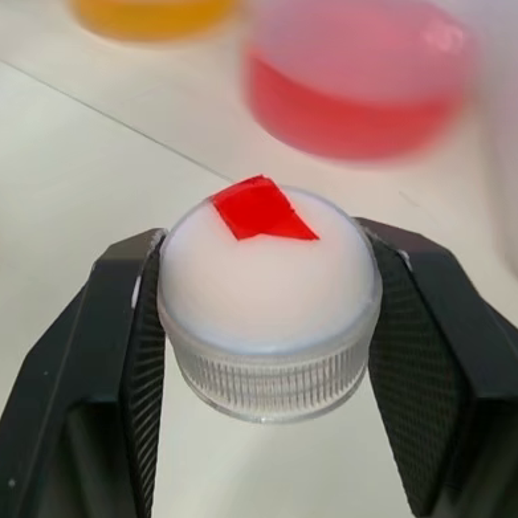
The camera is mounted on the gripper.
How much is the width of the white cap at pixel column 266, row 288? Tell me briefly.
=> Probably around 3.3 centimetres.
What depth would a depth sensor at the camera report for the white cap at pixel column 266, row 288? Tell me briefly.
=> Depth: 7.6 centimetres.
